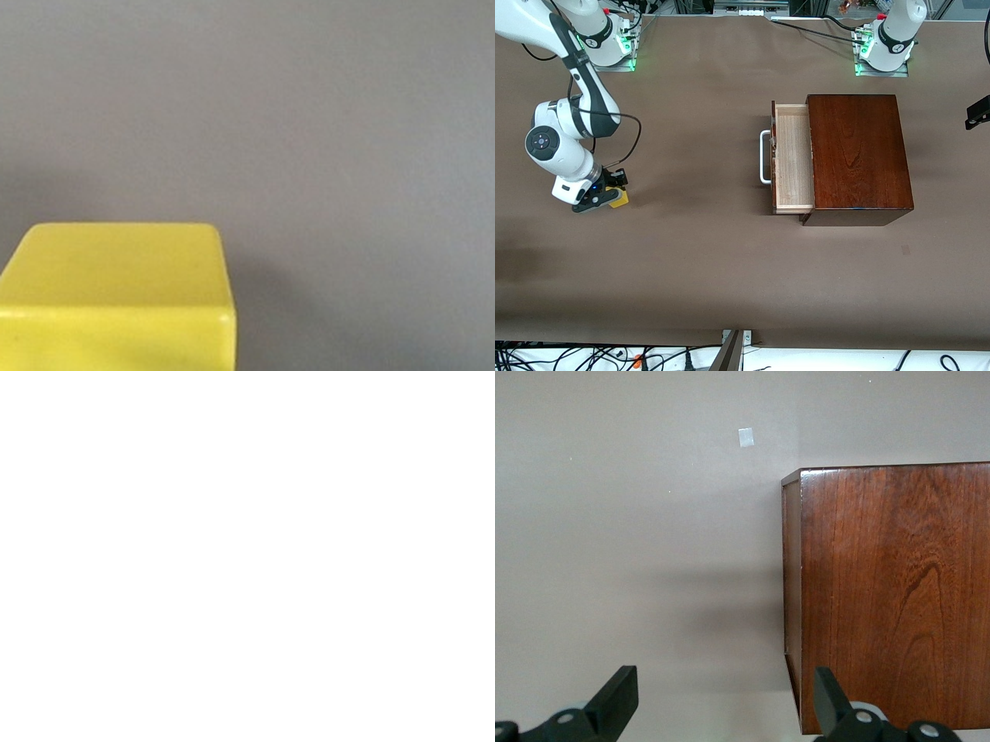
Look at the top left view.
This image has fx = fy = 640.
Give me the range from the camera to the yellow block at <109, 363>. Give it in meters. 0.122m
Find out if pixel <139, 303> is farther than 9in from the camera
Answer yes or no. no
